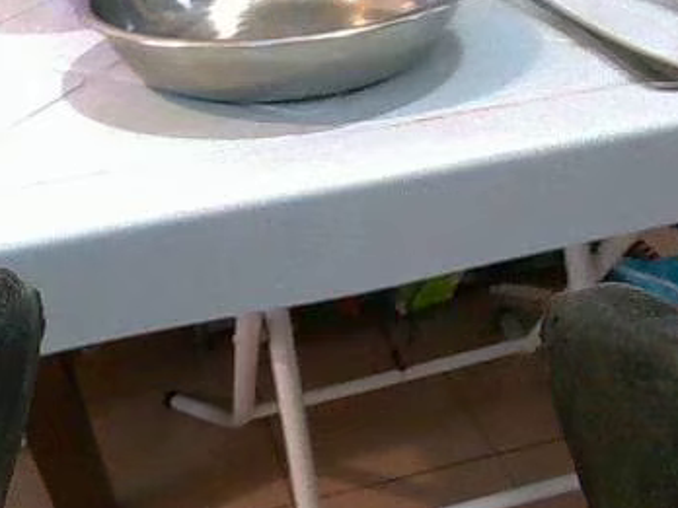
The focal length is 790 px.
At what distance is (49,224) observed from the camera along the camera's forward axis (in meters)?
0.22

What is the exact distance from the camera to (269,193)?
0.754 ft

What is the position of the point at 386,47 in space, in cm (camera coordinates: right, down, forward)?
(1.5, -6.9, 27.1)

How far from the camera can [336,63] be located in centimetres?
26.6

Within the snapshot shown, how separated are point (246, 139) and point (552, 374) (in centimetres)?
17.4

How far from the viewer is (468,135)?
0.845 ft

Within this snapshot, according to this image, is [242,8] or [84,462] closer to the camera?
[242,8]

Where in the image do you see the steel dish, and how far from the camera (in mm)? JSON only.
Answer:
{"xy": [279, 6], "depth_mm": 359}

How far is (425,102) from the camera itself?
0.28 m

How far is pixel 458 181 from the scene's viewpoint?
9.56 inches

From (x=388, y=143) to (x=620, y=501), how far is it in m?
0.18

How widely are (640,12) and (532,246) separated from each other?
0.15 m

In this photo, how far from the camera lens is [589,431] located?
95 millimetres

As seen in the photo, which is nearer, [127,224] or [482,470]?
[127,224]

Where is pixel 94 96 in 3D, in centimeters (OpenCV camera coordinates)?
(-9.6, -6.2, 30.2)

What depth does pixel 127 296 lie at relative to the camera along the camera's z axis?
0.741ft

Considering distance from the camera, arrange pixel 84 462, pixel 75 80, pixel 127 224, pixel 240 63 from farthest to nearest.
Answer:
pixel 84 462 > pixel 75 80 > pixel 240 63 > pixel 127 224

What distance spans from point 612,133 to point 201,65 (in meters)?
0.13
